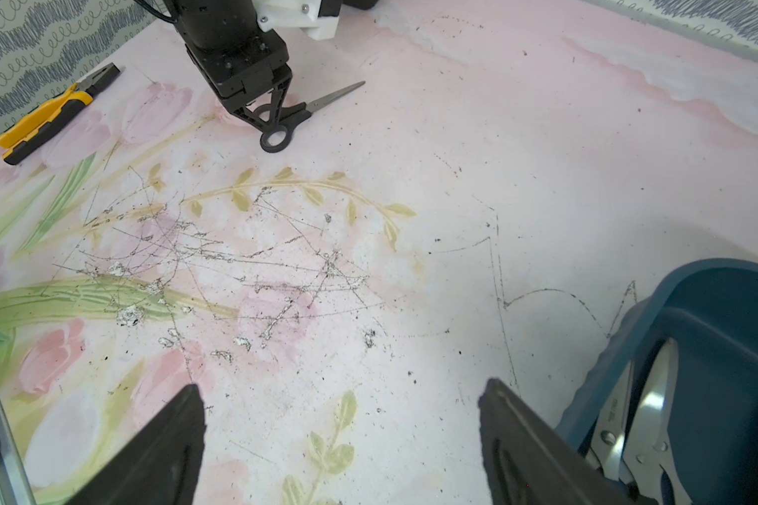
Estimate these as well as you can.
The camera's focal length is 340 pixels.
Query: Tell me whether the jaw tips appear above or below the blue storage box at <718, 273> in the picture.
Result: Below
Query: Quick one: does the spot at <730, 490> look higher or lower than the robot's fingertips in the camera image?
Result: Lower
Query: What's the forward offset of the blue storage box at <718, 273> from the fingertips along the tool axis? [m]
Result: 0.110 m
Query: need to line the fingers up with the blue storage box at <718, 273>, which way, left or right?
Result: Right
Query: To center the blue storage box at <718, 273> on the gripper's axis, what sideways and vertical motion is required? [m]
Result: 0.237 m right, 0.040 m down
